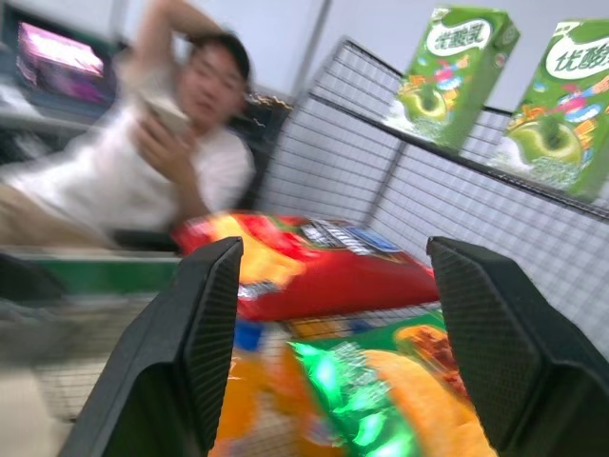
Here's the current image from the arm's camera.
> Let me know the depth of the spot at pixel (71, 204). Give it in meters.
0.882 meters.
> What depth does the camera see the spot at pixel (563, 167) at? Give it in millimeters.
235 millimeters.
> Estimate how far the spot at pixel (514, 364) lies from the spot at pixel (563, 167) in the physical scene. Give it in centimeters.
22.1 centimeters.
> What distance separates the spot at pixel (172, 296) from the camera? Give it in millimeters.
70 millimeters.
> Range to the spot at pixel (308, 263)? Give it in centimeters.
23.2 centimeters.
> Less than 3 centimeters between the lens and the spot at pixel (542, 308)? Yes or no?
No.
